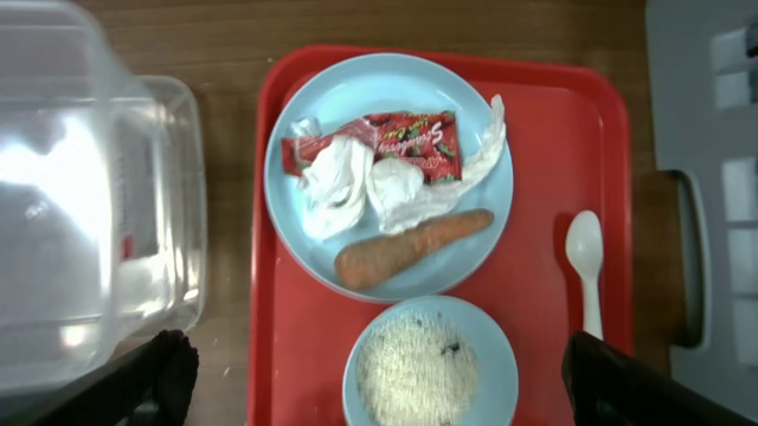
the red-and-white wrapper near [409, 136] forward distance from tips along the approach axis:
0.210 meters
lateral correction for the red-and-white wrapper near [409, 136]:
right: 0.022 meters
